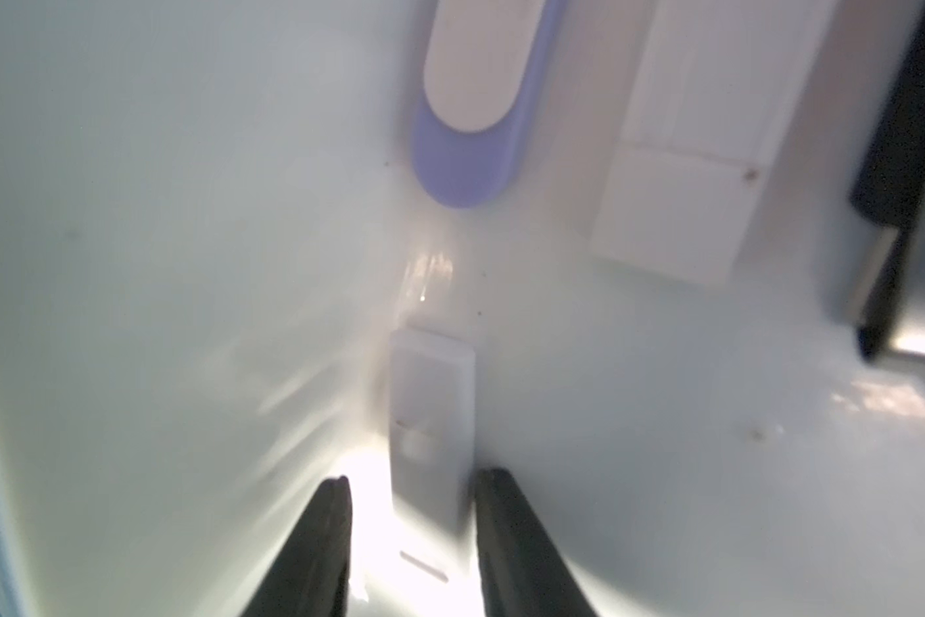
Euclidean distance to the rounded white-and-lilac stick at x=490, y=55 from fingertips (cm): 9
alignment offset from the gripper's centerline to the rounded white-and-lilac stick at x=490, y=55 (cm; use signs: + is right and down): 1, -8
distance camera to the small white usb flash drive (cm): 9
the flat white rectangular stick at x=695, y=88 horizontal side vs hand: right
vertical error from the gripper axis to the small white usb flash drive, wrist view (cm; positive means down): -2
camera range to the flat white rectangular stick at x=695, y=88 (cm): 6
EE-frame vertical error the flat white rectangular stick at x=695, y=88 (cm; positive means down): -8
